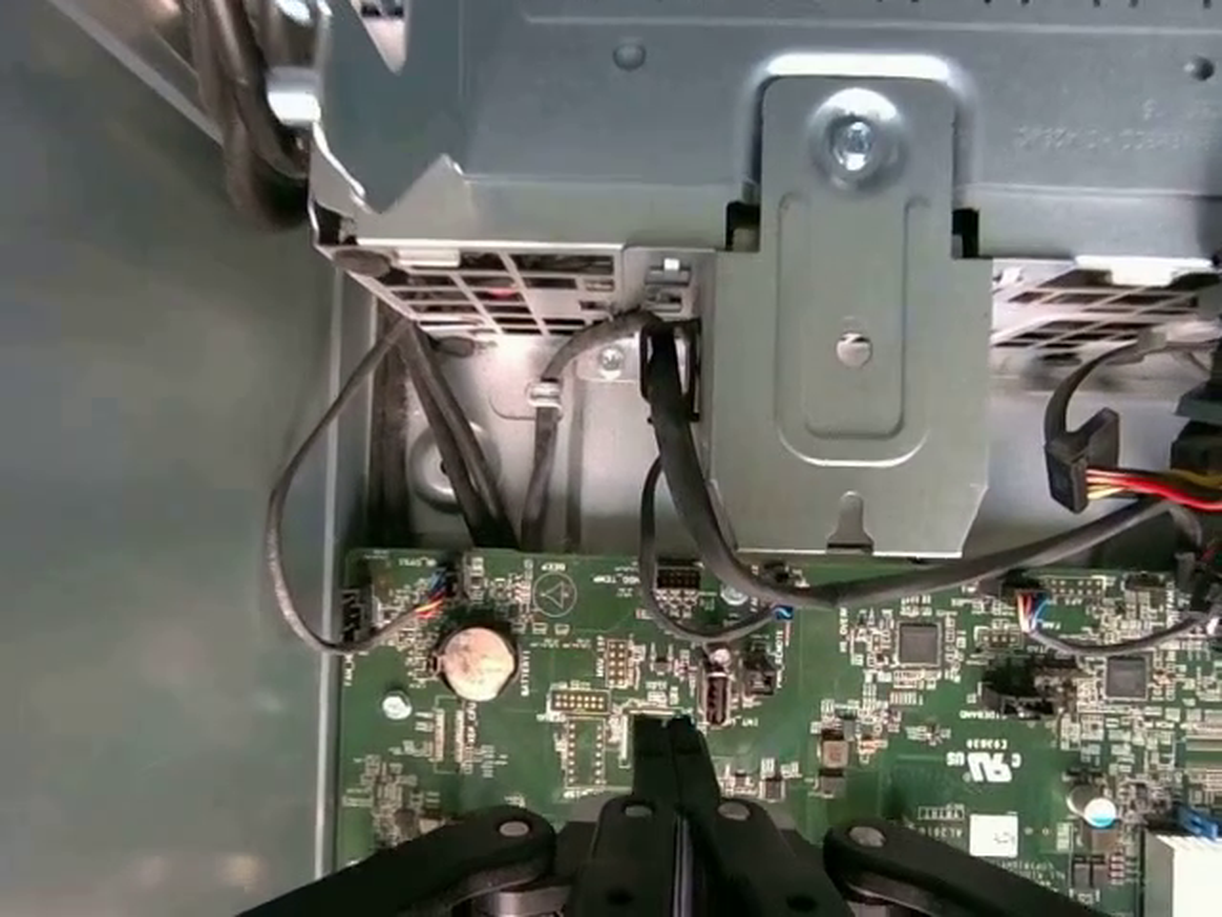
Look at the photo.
Q: Please tell me whether the grey metal bracket at [846, 358] or the green circuit board at [863, 711] is farther from the camera.
A: The green circuit board.
Q: Width of the grey metal bracket at [846, 358] please.
A: 0.049 metres.
Q: how big is the grey metal bracket at [846, 358] lengthwise
A: 0.082 metres.
